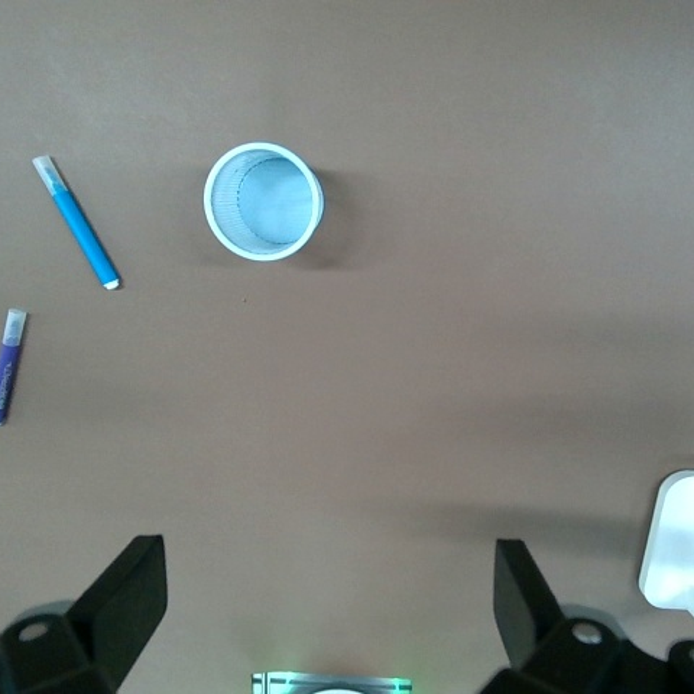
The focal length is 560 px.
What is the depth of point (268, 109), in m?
0.507
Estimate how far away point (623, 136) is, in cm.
51.0
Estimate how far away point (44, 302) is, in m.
0.557
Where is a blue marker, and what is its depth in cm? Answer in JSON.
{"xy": [44, 165], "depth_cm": 51.8}
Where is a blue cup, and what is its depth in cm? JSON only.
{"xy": [262, 194], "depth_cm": 52.1}
